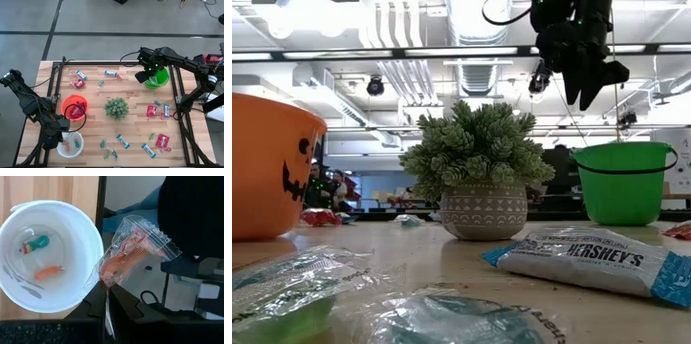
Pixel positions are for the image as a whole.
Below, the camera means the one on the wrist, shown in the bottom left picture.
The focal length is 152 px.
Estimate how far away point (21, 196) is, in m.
0.266
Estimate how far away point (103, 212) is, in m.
0.360
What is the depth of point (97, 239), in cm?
22.8
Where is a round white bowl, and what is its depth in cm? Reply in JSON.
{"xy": [8, 283], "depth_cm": 18.2}
